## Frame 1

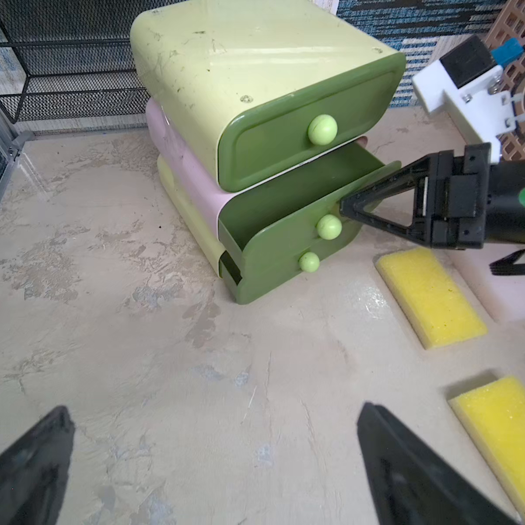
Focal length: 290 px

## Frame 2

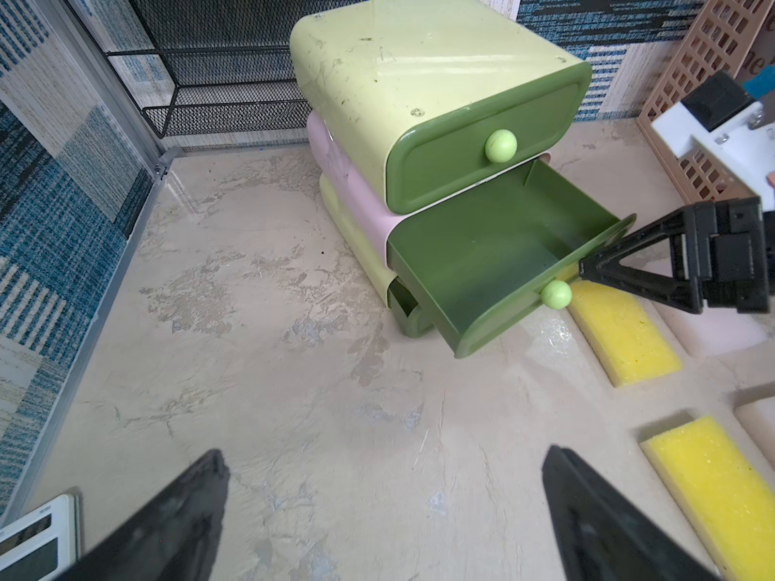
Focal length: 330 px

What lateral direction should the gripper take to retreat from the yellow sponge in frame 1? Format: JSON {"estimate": "left"}
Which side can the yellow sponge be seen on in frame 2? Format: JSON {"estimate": "right"}
